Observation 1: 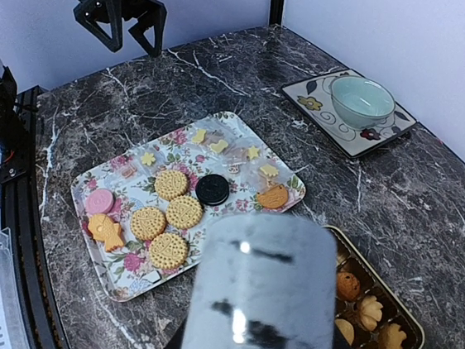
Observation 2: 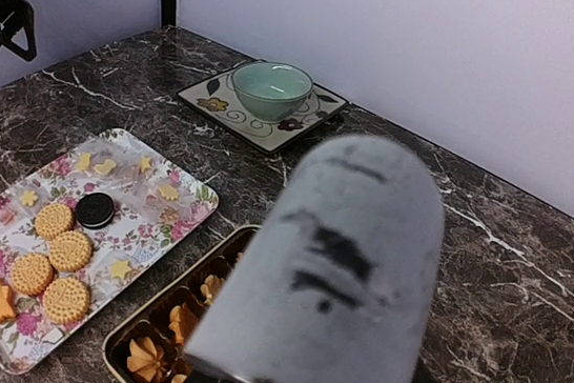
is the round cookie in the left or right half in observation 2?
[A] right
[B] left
B
